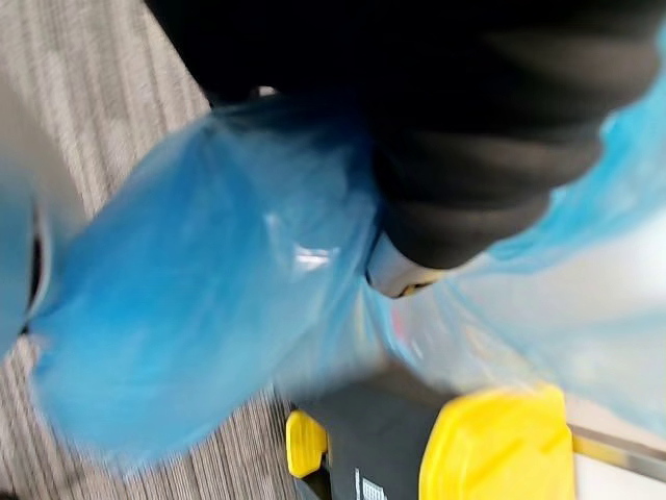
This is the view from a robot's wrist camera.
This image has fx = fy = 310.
Query: If you measured straight from point (x=230, y=406) to point (x=273, y=280) with a ruler, what would you get? Roughly is fine.
Result: 4cm
Query: Point (x=391, y=274) is how far from the camera? Roughly is fine.
Result: 8cm
Query: Which sits closer to the camera, point (x=636, y=51) or point (x=273, y=280), in this frame?
Result: point (x=636, y=51)
Query: How far off is point (x=366, y=190) from point (x=636, y=51)? Roughly is fine.
Result: 5cm
